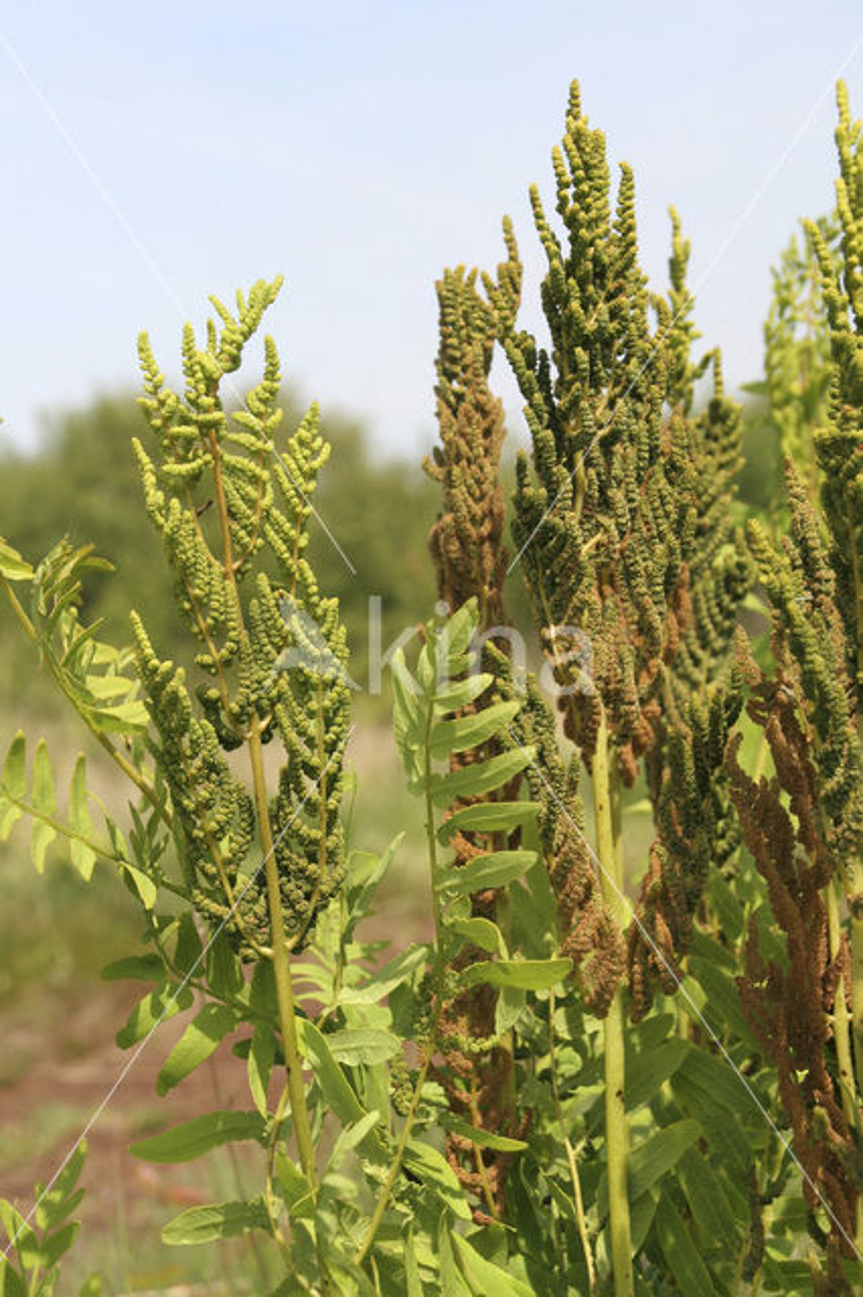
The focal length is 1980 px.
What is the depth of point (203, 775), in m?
0.657
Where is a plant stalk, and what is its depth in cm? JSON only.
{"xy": [282, 969], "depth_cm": 66.0}
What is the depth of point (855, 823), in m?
0.665
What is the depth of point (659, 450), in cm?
75.2
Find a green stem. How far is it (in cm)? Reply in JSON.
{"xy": [436, 1012], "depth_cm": 66.7}
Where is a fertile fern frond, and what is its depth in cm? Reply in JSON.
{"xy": [618, 465], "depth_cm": 72.4}
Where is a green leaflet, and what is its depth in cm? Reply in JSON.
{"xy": [201, 1135], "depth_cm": 69.2}
